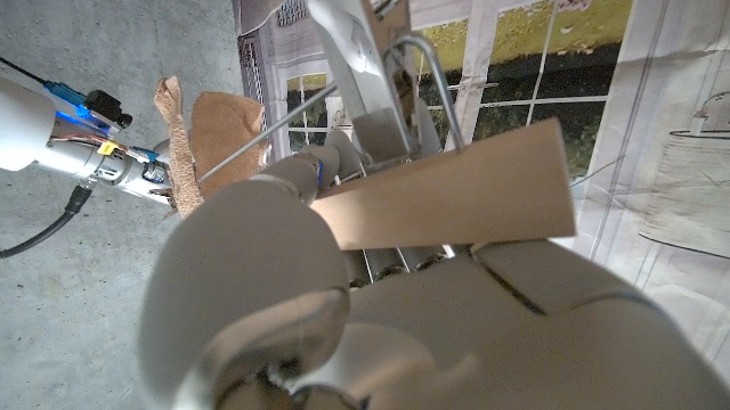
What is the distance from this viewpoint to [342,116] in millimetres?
612

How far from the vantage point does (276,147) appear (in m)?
0.827

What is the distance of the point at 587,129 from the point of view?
0.312 meters

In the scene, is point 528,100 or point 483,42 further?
point 483,42

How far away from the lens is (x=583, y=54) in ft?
1.037

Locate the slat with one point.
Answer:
(449, 187)

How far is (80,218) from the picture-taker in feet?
2.195

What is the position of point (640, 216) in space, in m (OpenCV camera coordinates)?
(0.322, 0.006, 0.291)

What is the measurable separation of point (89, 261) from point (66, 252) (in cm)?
5.2

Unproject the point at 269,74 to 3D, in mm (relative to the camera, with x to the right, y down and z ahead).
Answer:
(-265, -374, 753)

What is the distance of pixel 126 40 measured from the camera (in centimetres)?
66.1

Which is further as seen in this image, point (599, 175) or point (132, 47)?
point (132, 47)

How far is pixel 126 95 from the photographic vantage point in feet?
2.247

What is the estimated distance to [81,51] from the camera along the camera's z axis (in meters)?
0.606

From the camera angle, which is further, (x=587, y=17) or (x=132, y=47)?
(x=132, y=47)

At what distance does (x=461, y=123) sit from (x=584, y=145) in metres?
0.165

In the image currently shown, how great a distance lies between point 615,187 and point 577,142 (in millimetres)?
63

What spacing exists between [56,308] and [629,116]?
1218mm
